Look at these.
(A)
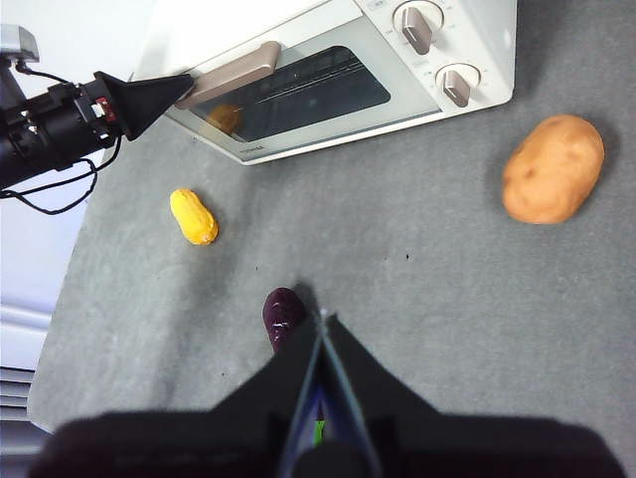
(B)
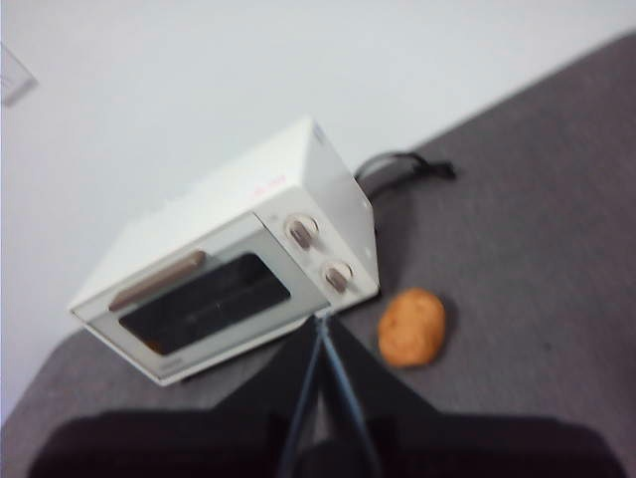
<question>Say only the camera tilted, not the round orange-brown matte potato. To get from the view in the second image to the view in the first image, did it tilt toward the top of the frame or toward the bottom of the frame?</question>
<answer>toward the bottom of the frame</answer>
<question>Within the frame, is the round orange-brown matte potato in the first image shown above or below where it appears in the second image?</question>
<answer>above</answer>
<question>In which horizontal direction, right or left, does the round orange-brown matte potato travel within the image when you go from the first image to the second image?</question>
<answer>left</answer>
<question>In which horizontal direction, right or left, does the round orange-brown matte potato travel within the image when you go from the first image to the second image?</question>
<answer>left</answer>
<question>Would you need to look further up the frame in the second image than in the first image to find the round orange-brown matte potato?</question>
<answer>no</answer>
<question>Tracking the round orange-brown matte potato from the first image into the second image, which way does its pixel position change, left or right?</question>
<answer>left</answer>
